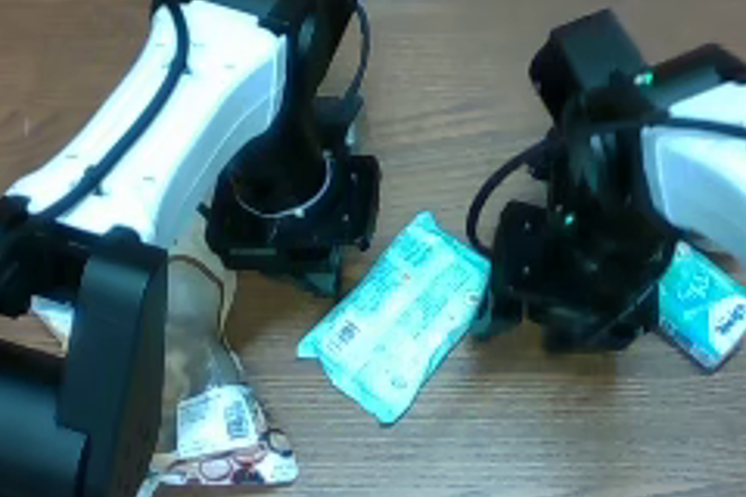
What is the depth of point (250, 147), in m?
0.77
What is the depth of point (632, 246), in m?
0.78
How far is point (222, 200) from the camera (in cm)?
86.4
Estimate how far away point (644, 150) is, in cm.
67.6
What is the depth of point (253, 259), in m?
0.85
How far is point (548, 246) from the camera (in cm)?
83.2
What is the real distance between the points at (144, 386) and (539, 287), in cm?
32.6
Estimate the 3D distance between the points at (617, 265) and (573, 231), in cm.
3.2
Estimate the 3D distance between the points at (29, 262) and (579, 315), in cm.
36.9
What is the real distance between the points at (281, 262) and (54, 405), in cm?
30.7
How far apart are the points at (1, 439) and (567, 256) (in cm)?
37.0
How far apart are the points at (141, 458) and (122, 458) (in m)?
0.03
